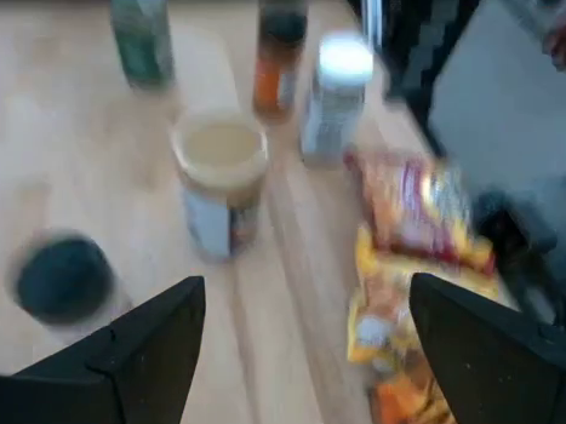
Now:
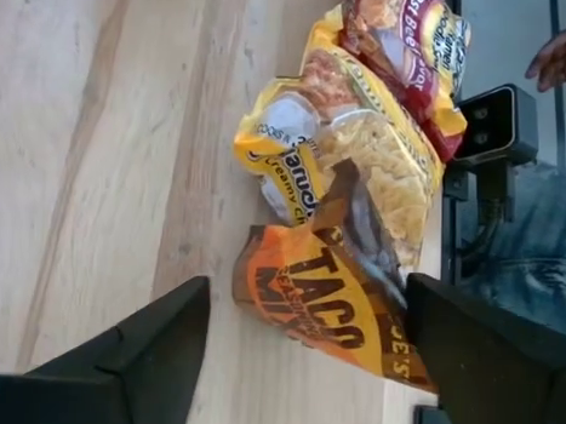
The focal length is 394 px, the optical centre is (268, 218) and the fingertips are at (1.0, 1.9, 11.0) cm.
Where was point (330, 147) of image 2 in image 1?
[405, 332]
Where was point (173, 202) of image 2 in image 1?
[321, 403]
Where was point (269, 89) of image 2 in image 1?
[351, 315]
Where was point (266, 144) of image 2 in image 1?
[368, 350]
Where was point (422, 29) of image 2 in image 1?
[422, 201]
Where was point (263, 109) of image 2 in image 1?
[354, 330]
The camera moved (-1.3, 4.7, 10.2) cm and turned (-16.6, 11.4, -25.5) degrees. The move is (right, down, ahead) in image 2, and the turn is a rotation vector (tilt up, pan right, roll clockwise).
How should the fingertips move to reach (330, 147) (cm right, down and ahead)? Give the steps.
Same point in image 1: (405, 332)
Lens distortion: small
With the camera's turn undone = (405, 332) rotated by (16.6, -11.4, 25.5) degrees = (287, 243)
Shift in y = 243 − 147 = 96 px
Pixels from centre = 243 − 218 = 25 px
Depth = (focal length × move down − pixels from centre × move ahead) ÷ shift = (394 × 4.7 − 25 × 10.2) ÷ 96 = (1851.8 − 255) ÷ 96 = 1596.8 ÷ 96 = 16.6 cm
Right of the camera = (x − centre x) × depth ÷ focal length = (330 − 268) × 16.6 ÷ 394 = 2.6 cm
Down from the camera = (y − centre y) × depth ÷ focal length = (147 − 218) × 16.6 ÷ 394 = -3.0 cm
From the fingertips = (right, down, depth) − fingertips = (2.6, -3.0, 16.6) − (1.0, 1.9, 11.0) = (1.6, -4.9, 5.6) cm
Between the fingers? no
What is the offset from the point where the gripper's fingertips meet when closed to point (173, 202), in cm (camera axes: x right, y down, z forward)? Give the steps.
Same point in image 1: (321, 403)
Lens distortion: small
With the camera's turn undone = (321, 403) rotated by (16.6, -11.4, 25.5) degrees = (189, 269)
Shift in y = 269 − 202 = 67 px
Pixels from centre = 269 − 218 = 51 px
Depth = (focal length × move down − pixels from centre × move ahead) ÷ shift = (394 × 4.7 − 51 × 10.2) ÷ 67 = (1851.8 − 520.2) ÷ 67 = 1331.6 ÷ 67 = 19.9 cm
Right of the camera = (x − centre x) × depth ÷ focal length = (173 − 268) × 19.9 ÷ 394 = -4.8 cm
Down from the camera = (y − centre y) × depth ÷ focal length = (202 − 218) × 19.9 ÷ 394 = -0.8 cm
From the fingertips = (right, down, depth) − fingertips = (-4.8, -0.8, 19.9) − (1.0, 1.9, 11.0) = (-5.8, -2.7, 8.9) cm
Between the fingers? no
